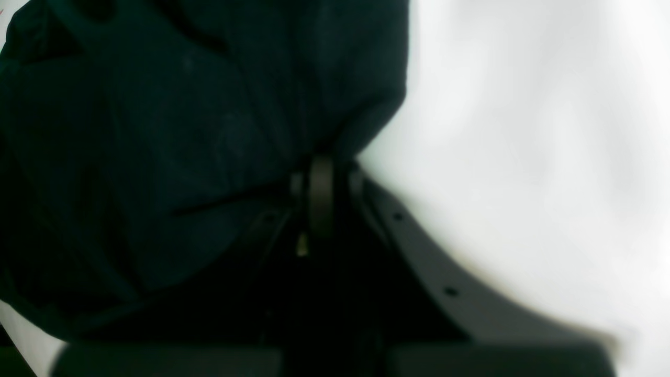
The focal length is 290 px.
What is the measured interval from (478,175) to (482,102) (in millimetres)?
28

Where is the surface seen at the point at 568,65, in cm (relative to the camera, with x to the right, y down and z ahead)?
(7.8, -4.1, 9.6)

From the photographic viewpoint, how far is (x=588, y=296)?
0.100 m

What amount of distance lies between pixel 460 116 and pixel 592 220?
5.8 cm

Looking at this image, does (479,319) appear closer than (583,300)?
Yes

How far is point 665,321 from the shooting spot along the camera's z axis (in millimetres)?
91

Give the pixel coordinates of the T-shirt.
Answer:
(183, 130)

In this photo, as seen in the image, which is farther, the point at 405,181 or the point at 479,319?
the point at 405,181

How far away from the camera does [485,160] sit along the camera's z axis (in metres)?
0.111

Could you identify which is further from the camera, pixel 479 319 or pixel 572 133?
pixel 572 133

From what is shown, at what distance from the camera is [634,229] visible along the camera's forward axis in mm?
93

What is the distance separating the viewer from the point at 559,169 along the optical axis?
0.101 metres

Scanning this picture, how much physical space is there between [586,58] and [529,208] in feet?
0.173

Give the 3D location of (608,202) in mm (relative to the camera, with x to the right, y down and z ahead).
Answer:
(92, 5, 96)

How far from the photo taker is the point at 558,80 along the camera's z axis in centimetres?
9.8

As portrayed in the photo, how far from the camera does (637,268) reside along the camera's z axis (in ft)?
0.308

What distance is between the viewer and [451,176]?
0.384 feet

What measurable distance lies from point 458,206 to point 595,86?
0.194 feet
